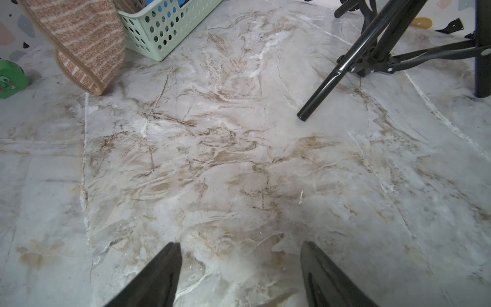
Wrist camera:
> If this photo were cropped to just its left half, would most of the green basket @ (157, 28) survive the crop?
yes
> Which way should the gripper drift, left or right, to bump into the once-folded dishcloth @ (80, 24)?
left
